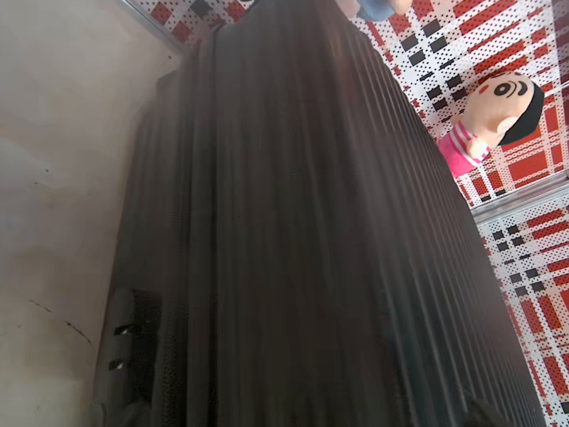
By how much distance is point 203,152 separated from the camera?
0.642 feet

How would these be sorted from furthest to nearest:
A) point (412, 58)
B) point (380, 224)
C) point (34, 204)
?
point (412, 58) > point (34, 204) > point (380, 224)

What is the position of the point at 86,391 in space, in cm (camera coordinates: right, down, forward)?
(-12.8, 10.9, 21.4)

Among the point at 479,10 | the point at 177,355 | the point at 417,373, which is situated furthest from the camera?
the point at 479,10

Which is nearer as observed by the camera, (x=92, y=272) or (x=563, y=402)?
(x=92, y=272)

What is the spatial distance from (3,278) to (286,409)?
7.87 inches

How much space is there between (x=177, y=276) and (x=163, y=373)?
4.3cm

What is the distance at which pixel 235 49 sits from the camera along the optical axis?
219mm

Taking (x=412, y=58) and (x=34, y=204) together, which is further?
(x=412, y=58)

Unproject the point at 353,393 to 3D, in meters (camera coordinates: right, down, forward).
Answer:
(0.022, 0.053, 0.099)

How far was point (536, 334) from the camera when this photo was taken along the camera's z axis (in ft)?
2.102

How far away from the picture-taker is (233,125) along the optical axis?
0.189 meters

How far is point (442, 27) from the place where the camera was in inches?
18.52

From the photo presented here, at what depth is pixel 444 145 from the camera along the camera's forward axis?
549 millimetres

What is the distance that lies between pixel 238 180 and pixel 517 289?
785mm

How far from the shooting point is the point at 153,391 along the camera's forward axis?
152mm

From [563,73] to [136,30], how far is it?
637mm

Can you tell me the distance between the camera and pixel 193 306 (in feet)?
0.509

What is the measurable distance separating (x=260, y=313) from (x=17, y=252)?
18.5 centimetres

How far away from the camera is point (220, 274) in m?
0.153

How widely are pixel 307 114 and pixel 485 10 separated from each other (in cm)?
45.3

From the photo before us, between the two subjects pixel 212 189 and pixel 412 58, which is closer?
pixel 212 189

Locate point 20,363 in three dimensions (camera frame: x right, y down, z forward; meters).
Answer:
(-0.155, 0.083, 0.197)
